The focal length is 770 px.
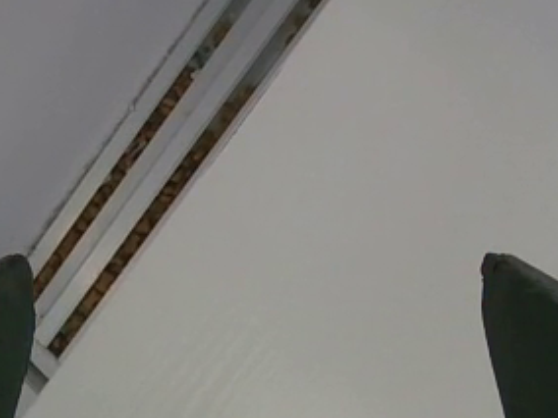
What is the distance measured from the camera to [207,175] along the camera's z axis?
31.8 centimetres

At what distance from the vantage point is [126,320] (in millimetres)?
330

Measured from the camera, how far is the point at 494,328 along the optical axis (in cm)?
14.4

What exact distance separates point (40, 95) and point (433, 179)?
165mm

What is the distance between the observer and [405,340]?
293 millimetres

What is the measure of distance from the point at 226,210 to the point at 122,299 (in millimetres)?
61

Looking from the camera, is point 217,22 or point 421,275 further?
point 217,22

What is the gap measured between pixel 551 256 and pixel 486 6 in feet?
0.311

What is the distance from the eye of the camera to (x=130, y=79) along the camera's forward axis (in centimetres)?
36.6

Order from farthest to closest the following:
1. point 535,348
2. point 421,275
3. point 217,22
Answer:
1. point 217,22
2. point 421,275
3. point 535,348

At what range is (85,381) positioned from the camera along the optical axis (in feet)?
1.104

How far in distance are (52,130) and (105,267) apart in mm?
68

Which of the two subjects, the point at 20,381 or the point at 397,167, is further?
the point at 397,167

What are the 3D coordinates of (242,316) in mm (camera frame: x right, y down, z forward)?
(-15, 44, 313)

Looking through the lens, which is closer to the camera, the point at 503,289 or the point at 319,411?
the point at 503,289

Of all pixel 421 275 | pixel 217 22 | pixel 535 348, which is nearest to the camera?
pixel 535 348

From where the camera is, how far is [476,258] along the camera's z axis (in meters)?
0.285

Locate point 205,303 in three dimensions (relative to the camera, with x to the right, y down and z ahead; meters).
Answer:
(-0.031, 0.039, 0.318)

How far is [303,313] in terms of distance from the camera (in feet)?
1.002

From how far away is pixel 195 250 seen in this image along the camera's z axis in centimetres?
32.0

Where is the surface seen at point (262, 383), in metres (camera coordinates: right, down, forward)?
(-0.007, 0.070, 0.311)

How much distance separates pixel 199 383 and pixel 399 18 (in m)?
0.168

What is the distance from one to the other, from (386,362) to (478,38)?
0.418ft
